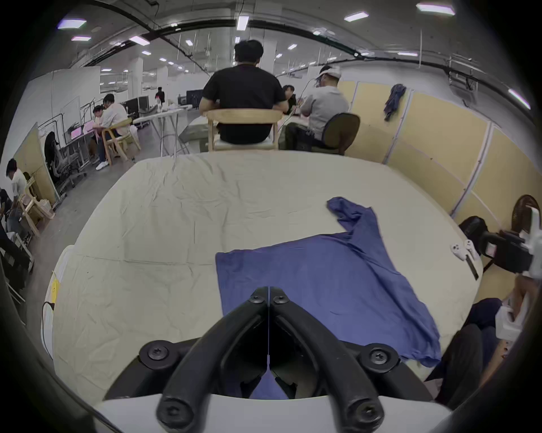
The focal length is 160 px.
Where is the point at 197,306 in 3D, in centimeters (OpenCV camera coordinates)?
(-14.1, 16.9, 25.5)

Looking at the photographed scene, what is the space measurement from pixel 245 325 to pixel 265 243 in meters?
0.322

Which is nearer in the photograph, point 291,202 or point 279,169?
point 291,202

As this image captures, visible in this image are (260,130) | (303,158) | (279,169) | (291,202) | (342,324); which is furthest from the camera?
(260,130)

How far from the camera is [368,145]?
174.1 centimetres

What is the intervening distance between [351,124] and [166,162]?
143.6 cm

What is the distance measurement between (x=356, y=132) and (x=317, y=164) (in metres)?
0.878

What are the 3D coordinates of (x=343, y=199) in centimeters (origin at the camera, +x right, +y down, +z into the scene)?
(23.5, -5.8, 48.5)

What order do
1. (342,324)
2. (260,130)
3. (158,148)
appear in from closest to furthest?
(342,324) < (260,130) < (158,148)

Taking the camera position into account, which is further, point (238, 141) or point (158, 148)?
point (158, 148)

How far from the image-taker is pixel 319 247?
0.389 m

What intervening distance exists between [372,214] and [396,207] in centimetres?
33.0

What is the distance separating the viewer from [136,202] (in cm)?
43.8

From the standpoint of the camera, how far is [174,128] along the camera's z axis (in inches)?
49.88

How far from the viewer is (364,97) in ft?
5.190

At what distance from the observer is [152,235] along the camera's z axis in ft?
1.162

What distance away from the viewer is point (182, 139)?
1453mm

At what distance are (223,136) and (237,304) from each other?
1.119m

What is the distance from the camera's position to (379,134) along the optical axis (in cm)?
152.2

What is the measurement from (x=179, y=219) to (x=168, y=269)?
0.163 metres

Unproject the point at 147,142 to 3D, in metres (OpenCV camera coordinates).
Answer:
(-2.713, -1.648, 2.579)

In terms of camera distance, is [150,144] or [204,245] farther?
[150,144]

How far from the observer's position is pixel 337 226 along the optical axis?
0.462 metres
